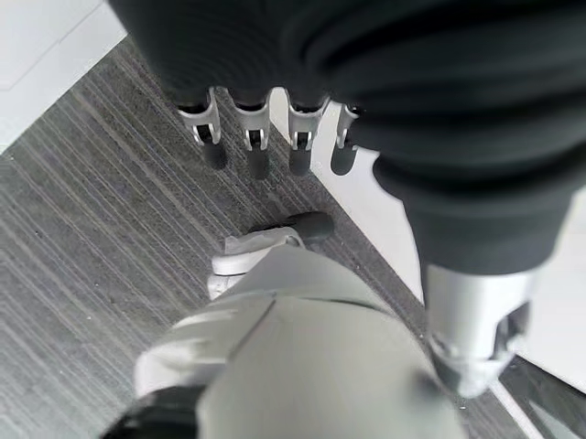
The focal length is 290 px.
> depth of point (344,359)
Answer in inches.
About 4.1 inches
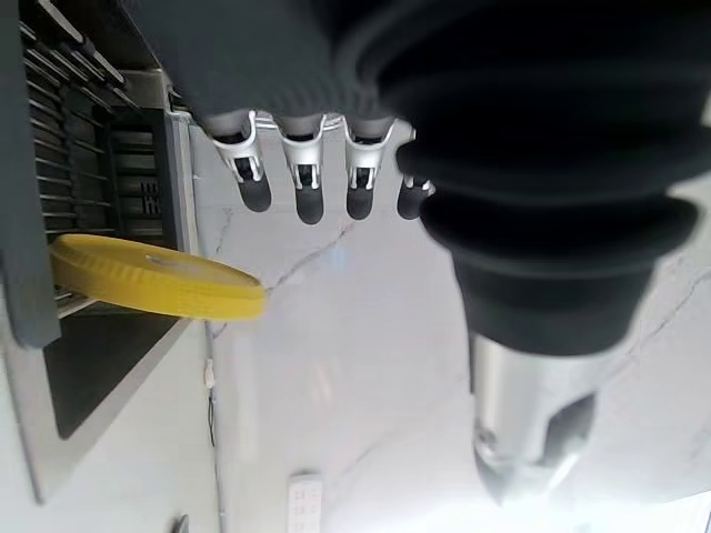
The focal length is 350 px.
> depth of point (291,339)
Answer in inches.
About 28.1 inches
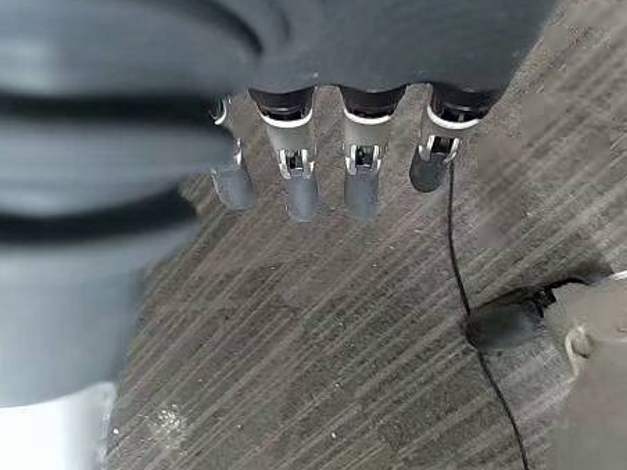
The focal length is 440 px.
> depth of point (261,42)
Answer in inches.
About 2.8 inches
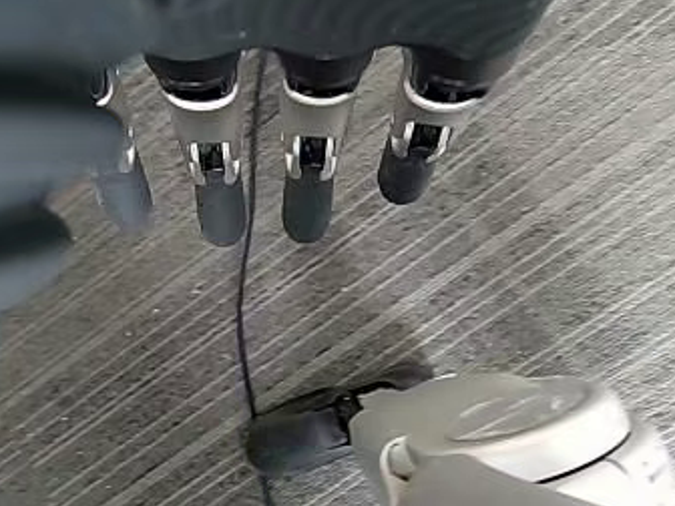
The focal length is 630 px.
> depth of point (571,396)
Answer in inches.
About 11.9 inches
